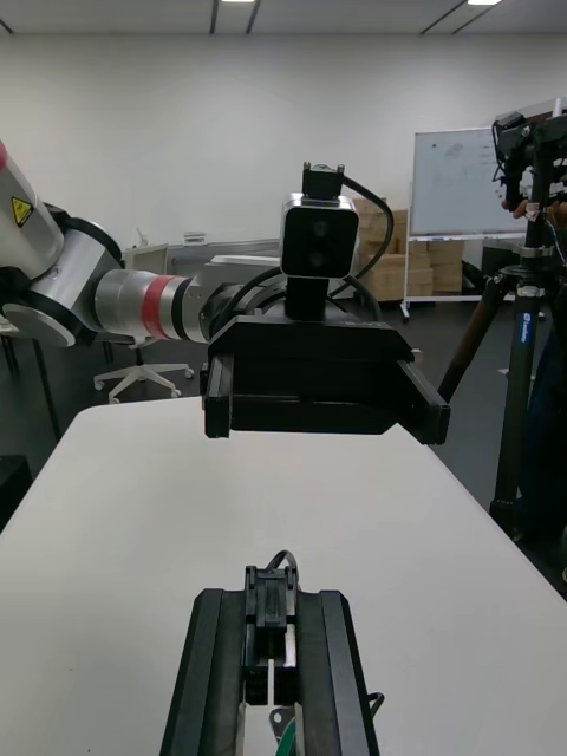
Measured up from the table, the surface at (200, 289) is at 14.4 inches.
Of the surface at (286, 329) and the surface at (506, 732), the surface at (506, 732) is lower.
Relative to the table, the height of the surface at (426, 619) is 0.0 inches.
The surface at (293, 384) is 13.4 inches above the table.
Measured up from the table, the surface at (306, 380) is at 13.5 inches.
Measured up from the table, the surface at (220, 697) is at 14.5 inches.
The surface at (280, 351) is 14.2 inches above the table.
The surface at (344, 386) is 13.3 inches above the table.
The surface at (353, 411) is 12.7 inches above the table.
